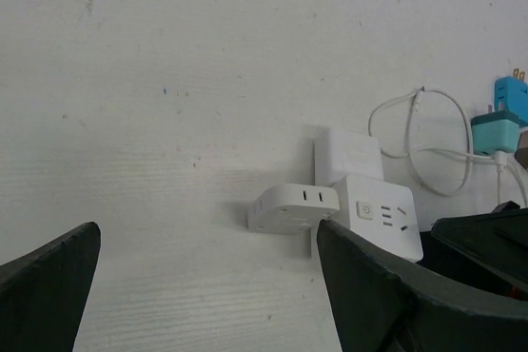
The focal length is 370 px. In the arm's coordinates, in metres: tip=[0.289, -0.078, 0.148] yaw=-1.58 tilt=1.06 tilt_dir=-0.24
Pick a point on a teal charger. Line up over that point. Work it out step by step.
Teal charger: pixel (495, 129)
Where the gripper would land: (146, 226)
Gap right in the picture ≈ 0.378 m
Gap up in the picture ≈ 0.107 m
Picture right, in the arm's axes = (cos(yaw), sin(yaw)) = (cos(-1.58), sin(-1.58)) = (-0.009, -1.000)
Picture up, in the arm's axes = (-sin(yaw), cos(yaw)) = (1.000, -0.009)
Move = gap right * picture right + gap up * picture up = 0.378 * (-0.009, -1.000) + 0.107 * (1.000, -0.009) = (0.104, -0.379) m
Target = tip + move = (0.289, -0.078) + (0.104, -0.379) = (0.393, -0.457) m
Distance to move = sqrt(0.104^2 + (-0.379)^2) = 0.393 m
Lined up to begin with (within 0.02 m)? 0.393 >= 0.02, so no
